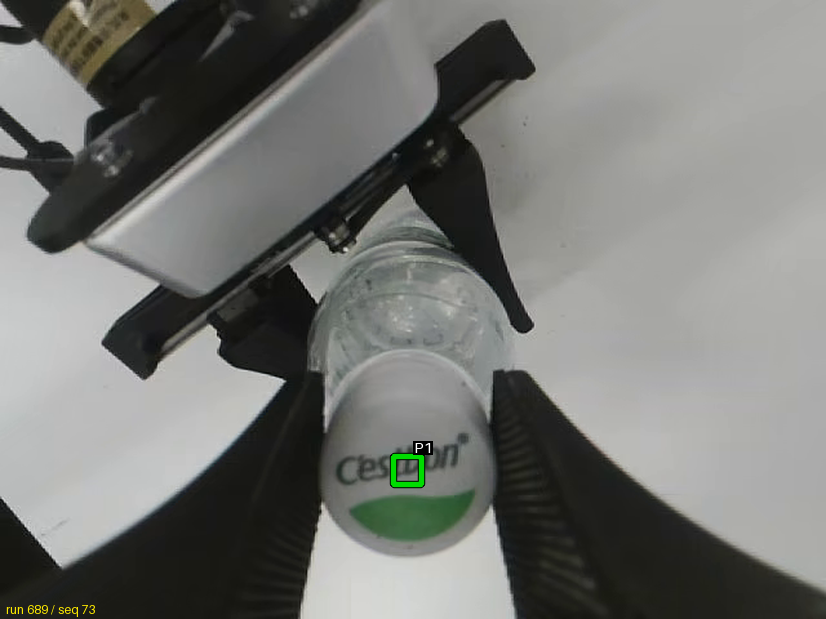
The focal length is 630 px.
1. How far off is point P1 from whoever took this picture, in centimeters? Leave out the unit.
10.1
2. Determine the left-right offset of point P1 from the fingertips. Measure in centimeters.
0.1 to the left
